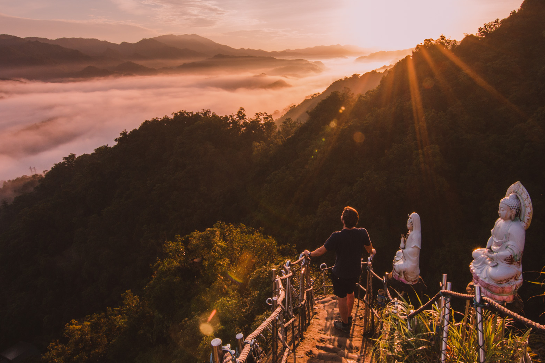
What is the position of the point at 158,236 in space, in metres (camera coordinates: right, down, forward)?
(-9.26, 4.48, 25.84)

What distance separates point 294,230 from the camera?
65.8 ft

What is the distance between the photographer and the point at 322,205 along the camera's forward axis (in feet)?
59.7

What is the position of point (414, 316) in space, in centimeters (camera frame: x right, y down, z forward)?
(120, 114, 252)

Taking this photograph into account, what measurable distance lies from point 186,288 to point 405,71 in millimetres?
20739

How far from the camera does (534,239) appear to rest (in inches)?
482

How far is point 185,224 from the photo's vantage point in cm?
2580

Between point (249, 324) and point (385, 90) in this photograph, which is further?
point (385, 90)

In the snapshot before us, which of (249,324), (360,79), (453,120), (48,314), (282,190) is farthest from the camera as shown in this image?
(360,79)

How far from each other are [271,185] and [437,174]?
37.4 ft

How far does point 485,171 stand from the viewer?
48.9 feet

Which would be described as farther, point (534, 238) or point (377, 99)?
point (377, 99)

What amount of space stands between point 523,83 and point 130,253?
101ft

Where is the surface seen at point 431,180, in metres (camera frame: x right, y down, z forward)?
(8.22, -0.04, 15.46)

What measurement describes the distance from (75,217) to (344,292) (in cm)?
3502

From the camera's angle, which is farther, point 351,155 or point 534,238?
point 351,155

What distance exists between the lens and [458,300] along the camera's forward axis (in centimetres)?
1259

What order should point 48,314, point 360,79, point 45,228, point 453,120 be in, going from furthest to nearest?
point 360,79 → point 45,228 → point 48,314 → point 453,120

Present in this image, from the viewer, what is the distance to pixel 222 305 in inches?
453

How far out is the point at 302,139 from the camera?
2580 centimetres

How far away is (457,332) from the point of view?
2246 mm

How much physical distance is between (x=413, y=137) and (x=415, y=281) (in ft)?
47.8

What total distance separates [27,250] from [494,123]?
135 ft
